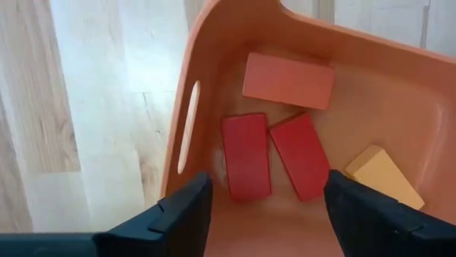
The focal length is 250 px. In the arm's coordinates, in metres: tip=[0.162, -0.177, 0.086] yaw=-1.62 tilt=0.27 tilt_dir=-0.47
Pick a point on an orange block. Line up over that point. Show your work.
Orange block: pixel (284, 81)
Going straight down, the gripper lands at: (247, 156)
Offset right in the picture ~ 0.025 m
Offset up in the picture ~ 0.053 m
Picture right, in the arm's axes = (cos(yaw), sin(yaw)) = (cos(-1.62), sin(-1.62)) = (-0.049, -0.999)
Picture up, in the arm's axes = (-sin(yaw), cos(yaw)) = (0.999, -0.049)
Move = offset right * picture right + offset up * picture up = 0.025 * (-0.049, -0.999) + 0.053 * (0.999, -0.049) = (0.052, -0.028) m
New position = tip + move = (0.162, -0.177) + (0.052, -0.028) = (0.214, -0.205) m
Length of the move = sqrt(0.052**2 + (-0.028)**2) = 0.059 m
Lined up before the move (within 0.02 m)? 0.059 >= 0.02, so no
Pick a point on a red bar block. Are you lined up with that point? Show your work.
Red bar block: pixel (243, 127)
Going straight down, the gripper lands at: (247, 156)
Offset right in the picture ~ -0.003 m
Offset up in the picture ~ 0.022 m
Picture right, in the arm's axes = (cos(yaw), sin(yaw)) = (cos(-1.62), sin(-1.62)) = (-0.049, -0.999)
Picture up, in the arm's axes = (-sin(yaw), cos(yaw)) = (0.999, -0.049)
Move = offset right * picture right + offset up * picture up = -0.003 * (-0.049, -0.999) + 0.022 * (0.999, -0.049) = (0.022, 0.002) m
New position = tip + move = (0.162, -0.177) + (0.022, 0.002) = (0.184, -0.175) m
Length of the move = sqrt(0.022**2 + 0.002**2) = 0.022 m
Lined up (within 0.02 m)? 0.022 >= 0.02, so no
